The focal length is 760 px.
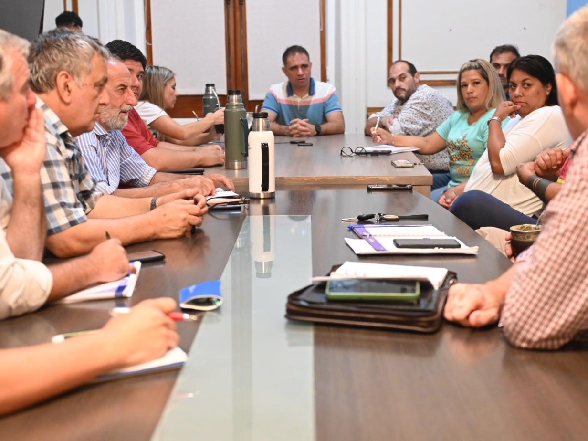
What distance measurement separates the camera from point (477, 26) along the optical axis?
6.40 metres

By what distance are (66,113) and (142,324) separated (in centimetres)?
123

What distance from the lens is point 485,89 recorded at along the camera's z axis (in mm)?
4153

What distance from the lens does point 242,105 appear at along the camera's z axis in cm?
327

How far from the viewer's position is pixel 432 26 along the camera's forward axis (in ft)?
21.0

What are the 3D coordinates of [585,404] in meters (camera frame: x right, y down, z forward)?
(0.37, 0.23, 0.96)

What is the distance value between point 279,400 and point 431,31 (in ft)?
19.2

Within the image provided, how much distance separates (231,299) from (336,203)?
3.69 ft

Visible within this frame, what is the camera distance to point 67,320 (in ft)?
4.31

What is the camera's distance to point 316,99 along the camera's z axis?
221 inches

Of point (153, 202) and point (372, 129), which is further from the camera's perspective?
point (372, 129)

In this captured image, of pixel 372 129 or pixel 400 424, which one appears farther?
pixel 372 129

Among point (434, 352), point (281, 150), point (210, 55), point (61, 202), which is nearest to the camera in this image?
point (434, 352)

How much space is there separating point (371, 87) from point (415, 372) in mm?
5568

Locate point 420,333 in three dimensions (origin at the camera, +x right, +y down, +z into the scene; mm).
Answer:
(202, 180, 1206)

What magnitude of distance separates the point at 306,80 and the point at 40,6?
1900 mm

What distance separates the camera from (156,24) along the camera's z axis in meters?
6.64

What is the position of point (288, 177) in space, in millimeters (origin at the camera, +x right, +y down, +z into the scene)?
(-21, -164, 2910)

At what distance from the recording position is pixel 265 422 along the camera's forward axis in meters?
0.93

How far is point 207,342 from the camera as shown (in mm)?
1179

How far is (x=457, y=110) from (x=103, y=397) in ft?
12.5

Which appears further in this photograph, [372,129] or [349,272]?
[372,129]

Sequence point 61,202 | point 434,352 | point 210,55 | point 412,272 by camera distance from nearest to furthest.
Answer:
point 434,352 < point 412,272 < point 61,202 < point 210,55
